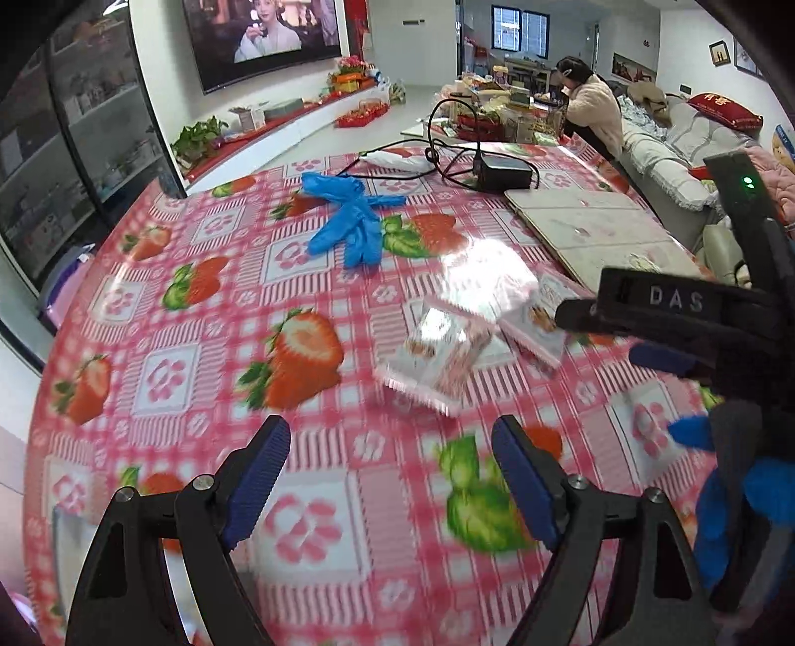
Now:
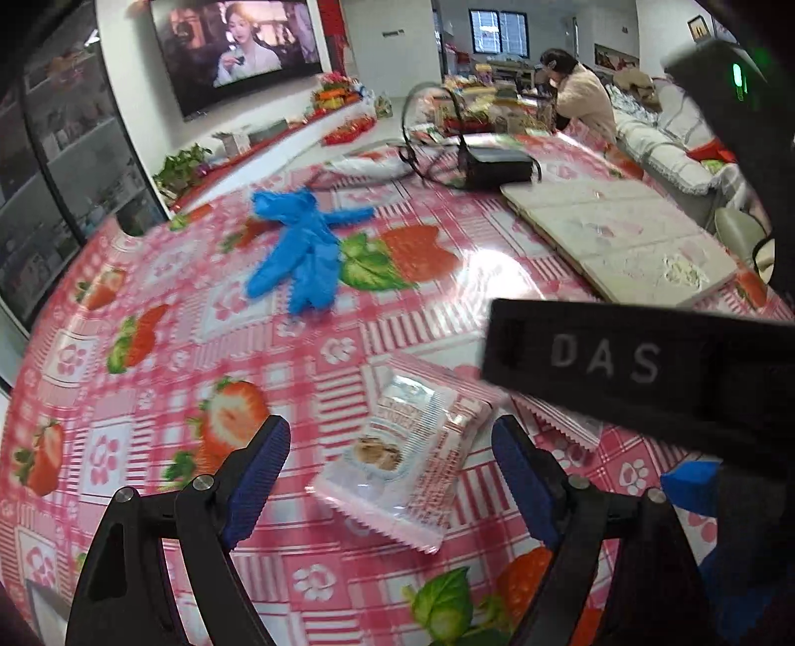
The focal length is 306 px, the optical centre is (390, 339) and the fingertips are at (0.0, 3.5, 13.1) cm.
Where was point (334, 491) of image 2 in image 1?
[390, 374]
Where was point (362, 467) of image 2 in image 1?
[410, 357]
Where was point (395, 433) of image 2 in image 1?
[431, 339]
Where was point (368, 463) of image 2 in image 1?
[415, 355]
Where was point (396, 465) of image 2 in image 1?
[432, 357]
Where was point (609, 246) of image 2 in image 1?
[583, 243]
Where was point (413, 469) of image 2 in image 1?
[441, 361]
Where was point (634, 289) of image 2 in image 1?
[596, 275]
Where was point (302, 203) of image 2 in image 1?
[354, 187]
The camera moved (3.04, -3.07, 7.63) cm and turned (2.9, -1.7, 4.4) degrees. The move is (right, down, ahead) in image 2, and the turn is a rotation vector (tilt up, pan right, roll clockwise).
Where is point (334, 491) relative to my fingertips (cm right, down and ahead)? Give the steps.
In image 1: (390, 374)
Lens distortion: too large to triangulate
Depth ≈ 11.2 cm
Right of the camera ≈ -2.3 cm
Down from the camera ≈ 6.2 cm
From the fingertips = (right, down, depth) - fingertips = (-2.3, 6.2, 11.2) - (0.0, 3.5, 13.1) = (-2.3, 2.7, -1.9) cm
Would closing now pinch that exact spot? no
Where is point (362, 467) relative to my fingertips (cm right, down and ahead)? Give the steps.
In image 1: (410, 357)
Lens distortion: too large to triangulate
Depth ≈ 11.4 cm
Right of the camera ≈ -1.1 cm
Down from the camera ≈ 5.1 cm
From the fingertips = (right, down, depth) - fingertips = (-1.1, 5.1, 11.4) - (0.0, 3.5, 13.1) = (-1.1, 1.6, -1.7) cm
Would closing now pinch that exact spot? maybe
